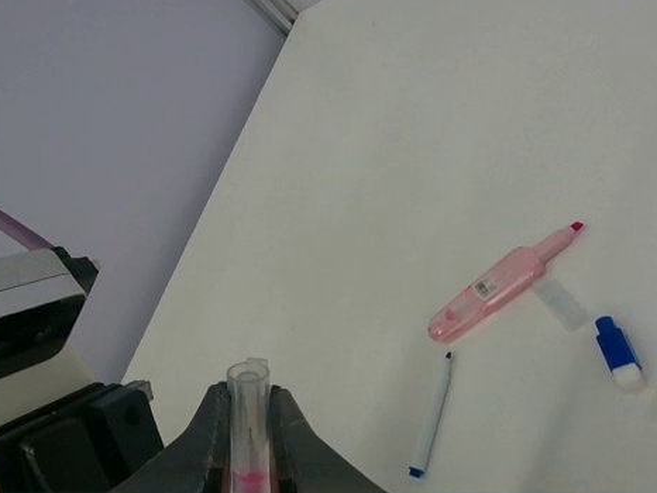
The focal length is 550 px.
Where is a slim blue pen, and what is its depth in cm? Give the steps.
Pixel: (432, 414)
Edges: (415, 478), (450, 353)
Size in pixels = √((450 - 415)² + (478 - 353)²) = 130 px
Actual size ≈ 8.7 cm
Depth = focal length × actual size / size in pixels = 550 × 8.7 / 130 = 36.8 cm
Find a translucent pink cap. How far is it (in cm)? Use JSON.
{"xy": [251, 492], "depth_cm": 14.8}
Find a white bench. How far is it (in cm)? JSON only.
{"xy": [436, 157], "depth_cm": 47.7}
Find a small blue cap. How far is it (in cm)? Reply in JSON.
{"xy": [615, 348], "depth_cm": 29.2}
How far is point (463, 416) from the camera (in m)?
0.35
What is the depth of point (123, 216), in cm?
75.9
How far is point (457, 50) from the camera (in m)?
0.52
